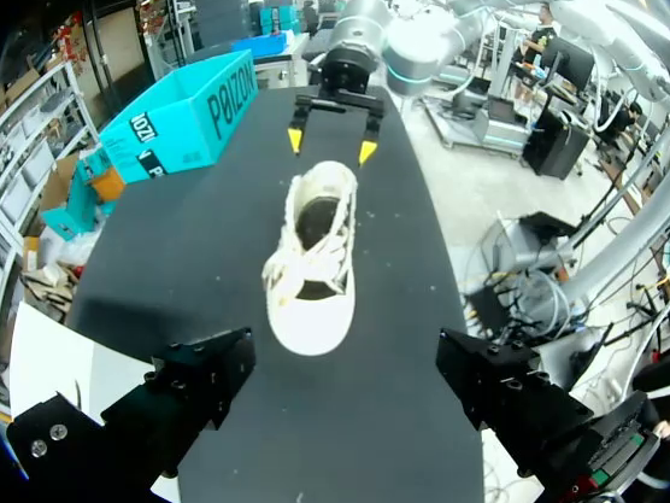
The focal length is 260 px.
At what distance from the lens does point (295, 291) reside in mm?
243

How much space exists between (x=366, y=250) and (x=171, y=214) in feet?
1.136

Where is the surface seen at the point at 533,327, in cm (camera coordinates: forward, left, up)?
(75.5, -78.1, -30.9)

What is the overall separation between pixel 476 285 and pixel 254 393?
3.401ft

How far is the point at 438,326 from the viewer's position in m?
0.286

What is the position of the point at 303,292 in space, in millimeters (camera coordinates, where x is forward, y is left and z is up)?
(249, 31, -40)

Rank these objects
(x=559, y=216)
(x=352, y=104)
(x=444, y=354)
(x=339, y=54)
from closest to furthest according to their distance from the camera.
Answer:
(x=444, y=354), (x=339, y=54), (x=352, y=104), (x=559, y=216)

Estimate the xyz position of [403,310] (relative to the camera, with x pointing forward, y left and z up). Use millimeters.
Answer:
(299, -83, -72)

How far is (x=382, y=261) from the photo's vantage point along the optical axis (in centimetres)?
33.7

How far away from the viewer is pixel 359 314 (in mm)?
297

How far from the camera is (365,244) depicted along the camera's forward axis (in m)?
0.351

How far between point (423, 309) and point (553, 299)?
794mm

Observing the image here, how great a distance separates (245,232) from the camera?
0.364 m

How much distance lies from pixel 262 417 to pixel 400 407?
0.152 metres

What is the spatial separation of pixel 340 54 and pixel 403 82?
0.187 meters

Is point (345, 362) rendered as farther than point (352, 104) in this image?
No

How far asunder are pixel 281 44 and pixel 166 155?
122.0cm

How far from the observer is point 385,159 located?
460 millimetres

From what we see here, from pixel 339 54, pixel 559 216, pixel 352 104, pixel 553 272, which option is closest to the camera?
pixel 339 54

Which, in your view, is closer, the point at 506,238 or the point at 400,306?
the point at 400,306

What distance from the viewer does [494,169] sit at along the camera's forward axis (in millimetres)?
1622

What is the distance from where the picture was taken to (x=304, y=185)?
0.347 meters

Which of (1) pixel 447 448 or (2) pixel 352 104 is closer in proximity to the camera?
(1) pixel 447 448
